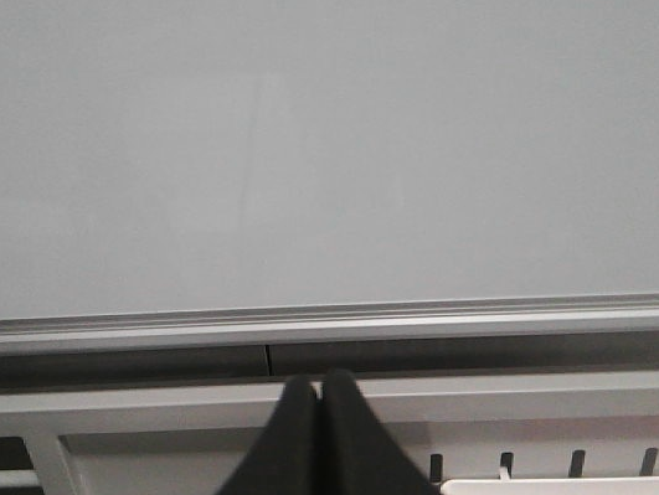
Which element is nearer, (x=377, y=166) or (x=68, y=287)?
(x=377, y=166)

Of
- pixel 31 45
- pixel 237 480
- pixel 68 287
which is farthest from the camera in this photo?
pixel 68 287

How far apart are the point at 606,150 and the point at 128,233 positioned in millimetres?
219

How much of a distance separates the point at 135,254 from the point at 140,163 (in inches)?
1.84

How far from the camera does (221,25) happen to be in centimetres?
24.7

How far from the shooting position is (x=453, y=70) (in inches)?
10.00

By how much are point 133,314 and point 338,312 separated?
103mm

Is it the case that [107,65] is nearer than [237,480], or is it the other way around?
[237,480]

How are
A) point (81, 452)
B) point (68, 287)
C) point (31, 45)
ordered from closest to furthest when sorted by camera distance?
point (31, 45) → point (68, 287) → point (81, 452)

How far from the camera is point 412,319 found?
1.003 feet

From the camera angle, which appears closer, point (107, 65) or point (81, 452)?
point (107, 65)

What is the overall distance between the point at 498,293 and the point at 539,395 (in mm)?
69

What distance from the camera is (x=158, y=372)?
332 millimetres

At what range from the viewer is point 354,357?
32.3 centimetres

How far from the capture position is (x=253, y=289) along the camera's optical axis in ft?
0.986

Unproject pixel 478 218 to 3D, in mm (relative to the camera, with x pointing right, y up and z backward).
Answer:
(69, 13, -283)

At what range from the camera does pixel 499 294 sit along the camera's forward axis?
30.2 cm

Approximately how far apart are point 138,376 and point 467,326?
0.589ft

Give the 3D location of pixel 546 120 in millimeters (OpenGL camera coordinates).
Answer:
(93, 54, -263)

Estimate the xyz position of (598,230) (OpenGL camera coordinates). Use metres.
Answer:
(0.125, 0.008, -0.285)

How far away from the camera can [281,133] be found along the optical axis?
0.872ft

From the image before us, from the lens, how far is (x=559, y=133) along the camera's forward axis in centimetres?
26.5

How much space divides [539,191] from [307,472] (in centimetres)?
22.7
